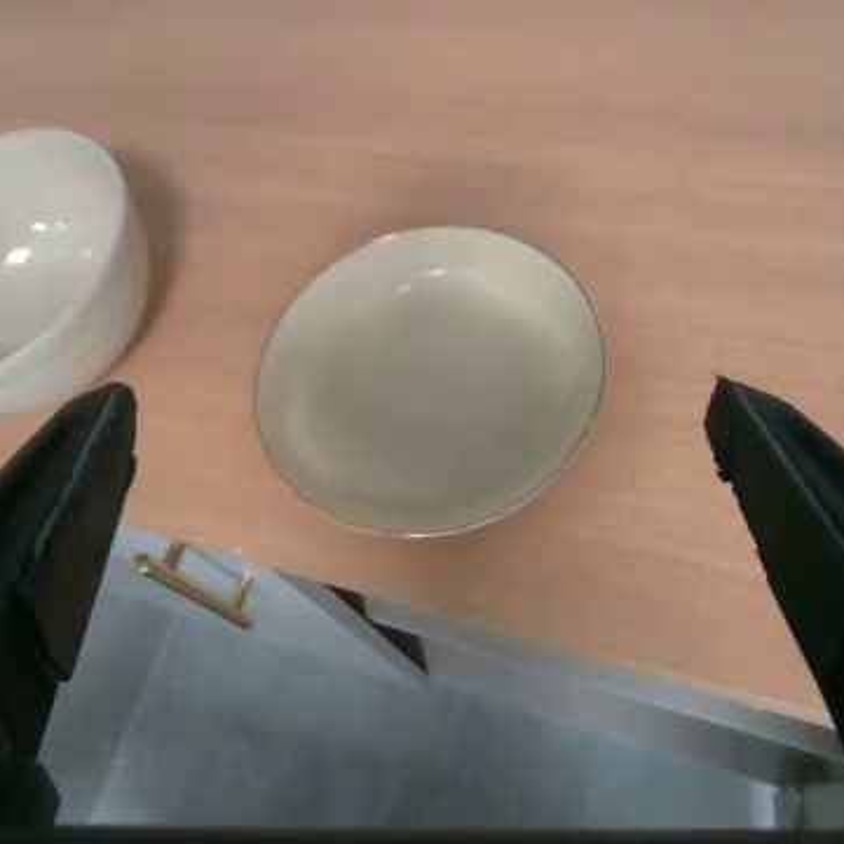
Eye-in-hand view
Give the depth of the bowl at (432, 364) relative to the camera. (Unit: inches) Approximately 12.6in.
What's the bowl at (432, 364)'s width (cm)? 14.2cm or so.
